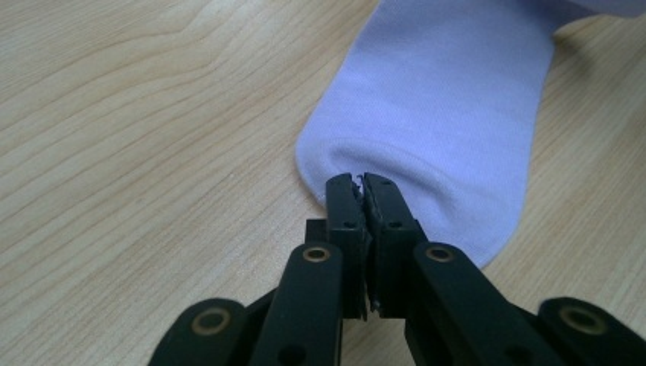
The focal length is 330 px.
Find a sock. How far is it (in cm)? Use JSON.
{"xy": [422, 118], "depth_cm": 11.7}
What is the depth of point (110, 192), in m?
0.115
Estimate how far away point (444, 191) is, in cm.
9.9
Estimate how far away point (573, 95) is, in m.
0.140
